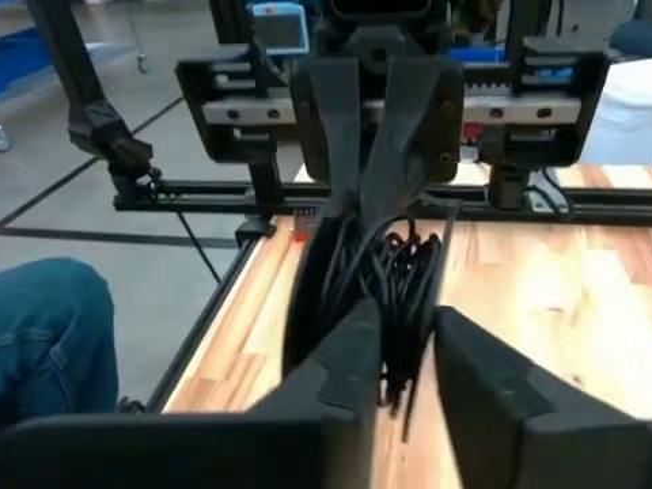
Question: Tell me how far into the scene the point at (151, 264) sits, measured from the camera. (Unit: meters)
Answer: approx. 1.949 meters

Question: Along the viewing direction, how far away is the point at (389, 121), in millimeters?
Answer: approx. 143 millimeters

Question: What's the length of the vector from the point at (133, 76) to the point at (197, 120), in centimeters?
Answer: approx. 459.7 centimeters

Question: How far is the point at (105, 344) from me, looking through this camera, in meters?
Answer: approx. 0.765 meters

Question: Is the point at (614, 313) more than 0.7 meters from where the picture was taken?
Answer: no

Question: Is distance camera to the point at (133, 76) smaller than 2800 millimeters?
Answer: no

